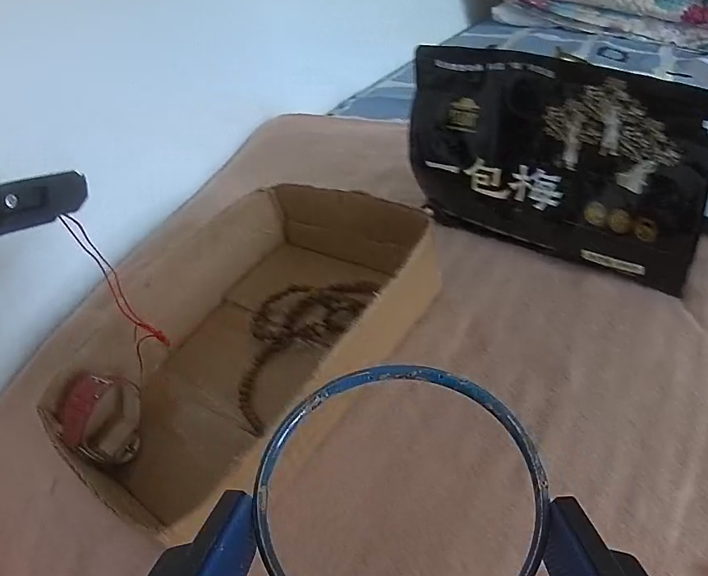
(1) Depth reading at the box seen at x=390, y=287 in cm? Number only.
Solution: 29
(2) How far does the black printed bag seen at x=563, y=173 lie from the point of view of this shot in cm? Number only.
Solution: 34
(3) the depth at the spot at x=668, y=433 in cm? Number only.
Solution: 24
(4) How far is the spot at x=567, y=412 from where the picture was taken in cm? Number only.
Solution: 27
(5) Between the spot at x=507, y=190 and the spot at x=117, y=432, which is further from where the shot was taken?
Solution: spot at x=507, y=190
(6) What's the camera's distance to the spot at x=427, y=116 in cm? Number only.
Solution: 39
(7) Camera-to-spot at x=178, y=266 range in cm? Number only.
Solution: 37
(8) So how far away from us is the spot at x=653, y=118 in this picture in cm? Number only.
Solution: 27
